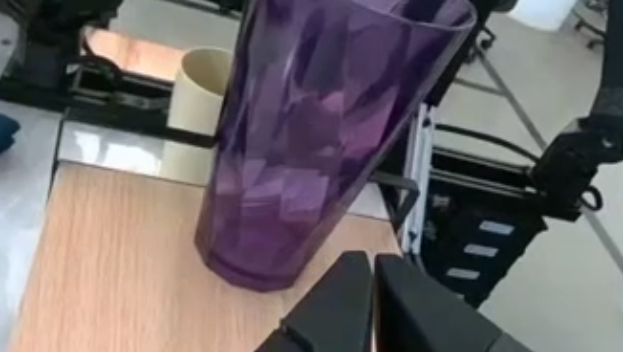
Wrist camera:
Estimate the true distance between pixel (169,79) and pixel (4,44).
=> Roughly 0.165 m
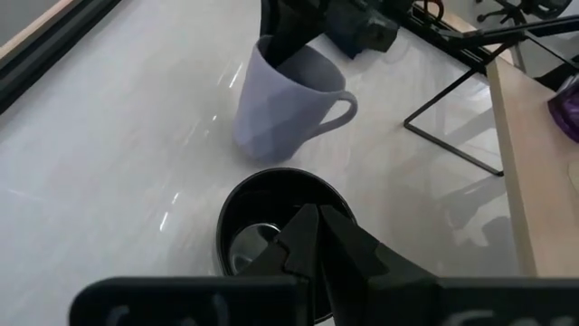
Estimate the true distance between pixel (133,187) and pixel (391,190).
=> Roughly 0.327 m
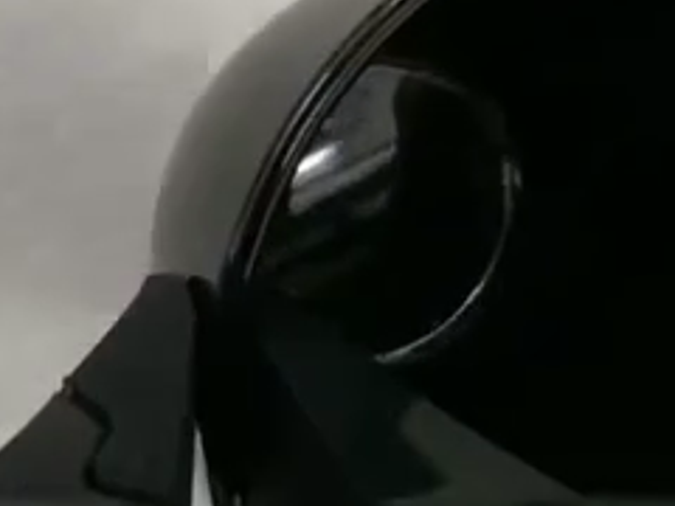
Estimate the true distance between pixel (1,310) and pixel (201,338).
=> Roughly 0.183 m
